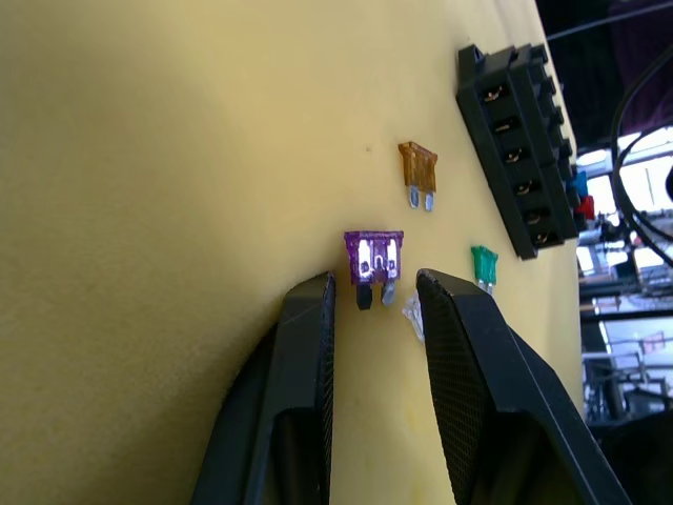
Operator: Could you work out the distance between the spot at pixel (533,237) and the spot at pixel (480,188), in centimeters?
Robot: 4.8cm.
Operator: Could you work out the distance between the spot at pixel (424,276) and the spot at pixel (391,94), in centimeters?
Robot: 6.5cm.
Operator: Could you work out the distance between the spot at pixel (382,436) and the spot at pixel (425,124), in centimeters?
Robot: 10.5cm.
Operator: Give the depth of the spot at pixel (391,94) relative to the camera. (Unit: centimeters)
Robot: 13.2cm.
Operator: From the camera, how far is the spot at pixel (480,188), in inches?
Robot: 7.2in.
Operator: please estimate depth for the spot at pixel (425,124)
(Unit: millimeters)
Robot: 148mm.
